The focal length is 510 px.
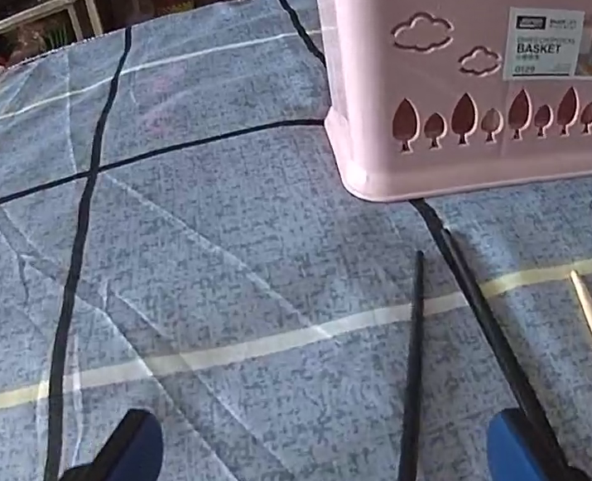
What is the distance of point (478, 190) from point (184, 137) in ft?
0.571

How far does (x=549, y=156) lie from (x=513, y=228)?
0.056 metres

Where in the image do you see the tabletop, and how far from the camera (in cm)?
(180,225), 23.8 cm

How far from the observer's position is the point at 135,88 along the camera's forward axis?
0.374 metres

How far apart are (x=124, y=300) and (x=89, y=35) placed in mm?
1094

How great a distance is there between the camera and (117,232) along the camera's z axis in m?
0.241

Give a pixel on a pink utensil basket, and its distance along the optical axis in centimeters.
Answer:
(474,43), 19.0 centimeters

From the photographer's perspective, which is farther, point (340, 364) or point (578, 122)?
point (578, 122)

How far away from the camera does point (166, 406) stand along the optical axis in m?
0.164

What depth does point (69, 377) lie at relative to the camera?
0.579 ft

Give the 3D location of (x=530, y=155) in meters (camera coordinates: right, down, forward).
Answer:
(0.114, -0.044, 0.230)

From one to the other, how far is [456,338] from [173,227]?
0.139 metres

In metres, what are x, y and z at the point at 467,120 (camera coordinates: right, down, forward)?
(0.076, -0.055, 0.217)

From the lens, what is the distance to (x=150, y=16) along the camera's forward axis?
132.9 centimetres

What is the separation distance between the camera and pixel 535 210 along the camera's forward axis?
0.213m

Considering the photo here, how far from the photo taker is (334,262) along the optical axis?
20.3 centimetres

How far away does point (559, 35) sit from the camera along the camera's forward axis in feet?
0.615

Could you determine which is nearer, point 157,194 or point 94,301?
point 94,301
